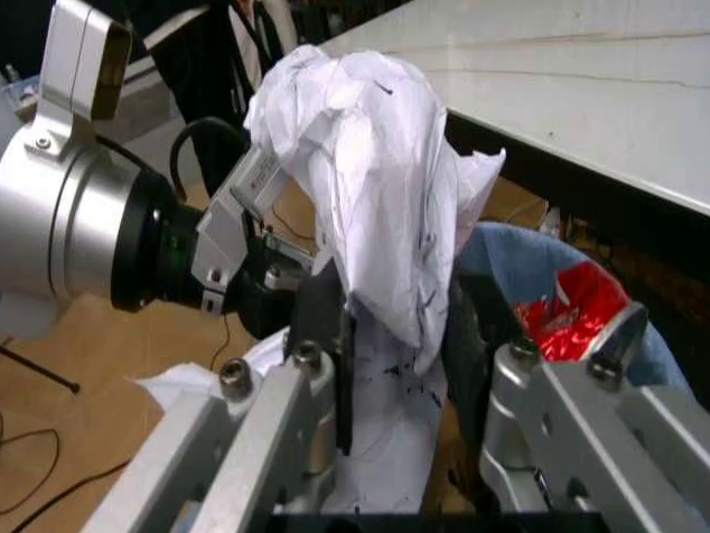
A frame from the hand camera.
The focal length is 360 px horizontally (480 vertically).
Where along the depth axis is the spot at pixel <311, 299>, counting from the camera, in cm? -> That's 10.8 centimetres.
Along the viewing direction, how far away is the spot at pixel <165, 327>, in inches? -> Looks like 62.3 inches.
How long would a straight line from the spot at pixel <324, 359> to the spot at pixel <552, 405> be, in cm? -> I'd say 5.1 centimetres.
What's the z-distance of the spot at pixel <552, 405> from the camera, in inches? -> Somewhere near 3.0 inches.
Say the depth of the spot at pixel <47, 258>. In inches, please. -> About 7.5 inches.
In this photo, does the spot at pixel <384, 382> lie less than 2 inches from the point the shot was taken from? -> Nope.
